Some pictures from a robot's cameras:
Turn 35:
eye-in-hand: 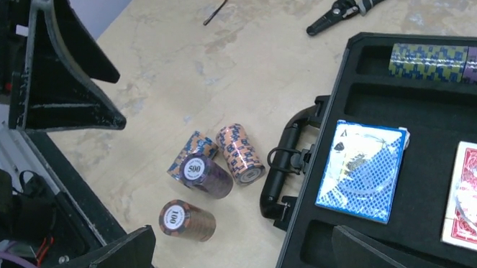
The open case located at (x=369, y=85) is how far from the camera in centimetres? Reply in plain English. Around 33.5cm.
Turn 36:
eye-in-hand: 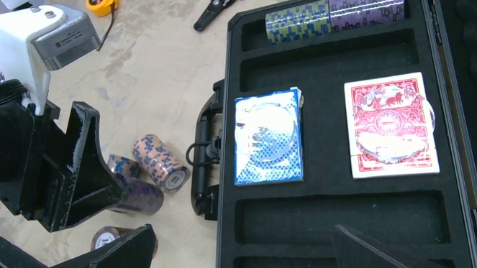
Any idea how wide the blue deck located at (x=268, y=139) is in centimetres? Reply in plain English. 6.4cm
